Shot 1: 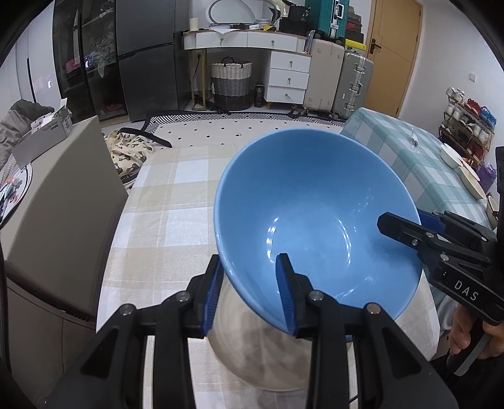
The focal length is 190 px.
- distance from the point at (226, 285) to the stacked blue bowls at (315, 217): 14.5 centimeters
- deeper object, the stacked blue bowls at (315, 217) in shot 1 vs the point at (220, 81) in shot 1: The point at (220, 81) in shot 1
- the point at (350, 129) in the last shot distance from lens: 64.3 centimeters
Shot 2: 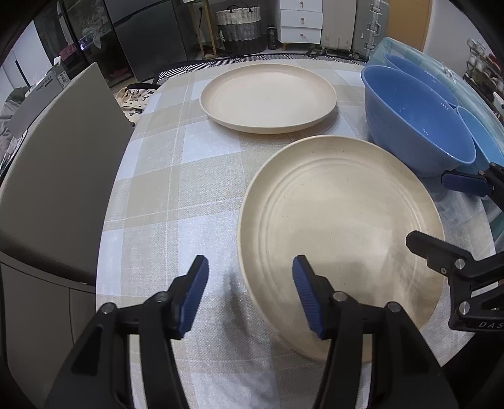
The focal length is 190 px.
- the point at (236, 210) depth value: 18.0 centimeters
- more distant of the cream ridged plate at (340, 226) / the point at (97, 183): The point at (97, 183)
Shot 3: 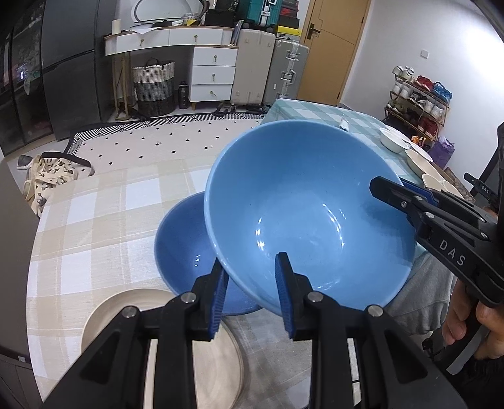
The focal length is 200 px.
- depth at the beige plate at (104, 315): 17.7 centimeters
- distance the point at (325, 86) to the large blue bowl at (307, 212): 273.7 centimeters
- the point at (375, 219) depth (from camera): 16.2 centimeters
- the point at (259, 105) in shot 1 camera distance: 158.4 centimeters
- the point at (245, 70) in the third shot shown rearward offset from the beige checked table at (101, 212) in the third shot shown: 104.9 centimeters
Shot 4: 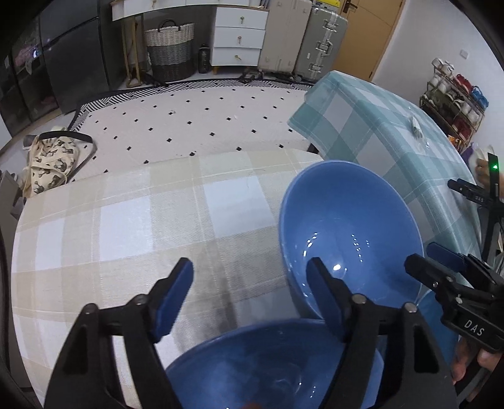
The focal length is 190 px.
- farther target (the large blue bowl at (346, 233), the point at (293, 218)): The large blue bowl at (346, 233)
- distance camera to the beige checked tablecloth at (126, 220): 20.2 centimeters
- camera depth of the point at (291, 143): 86.0 centimeters
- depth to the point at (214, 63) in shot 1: 123.1 centimeters
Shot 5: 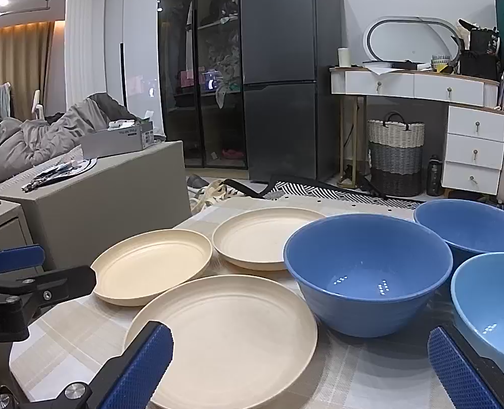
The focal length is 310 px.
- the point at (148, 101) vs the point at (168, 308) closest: The point at (168, 308)
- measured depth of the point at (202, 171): 238.6 centimeters
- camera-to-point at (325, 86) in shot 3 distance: 221.9 centimeters
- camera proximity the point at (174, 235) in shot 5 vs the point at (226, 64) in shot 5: The point at (174, 235) in shot 5
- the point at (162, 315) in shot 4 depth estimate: 6.6 centimeters
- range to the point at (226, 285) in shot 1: 24.1 centimeters
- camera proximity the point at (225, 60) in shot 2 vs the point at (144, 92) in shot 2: The point at (144, 92) in shot 2
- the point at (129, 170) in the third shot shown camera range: 40.4 centimeters
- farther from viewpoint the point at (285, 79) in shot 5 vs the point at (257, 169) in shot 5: The point at (257, 169) in shot 5
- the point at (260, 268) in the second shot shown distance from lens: 13.4 centimeters
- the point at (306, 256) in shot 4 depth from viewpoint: 18.8 centimeters
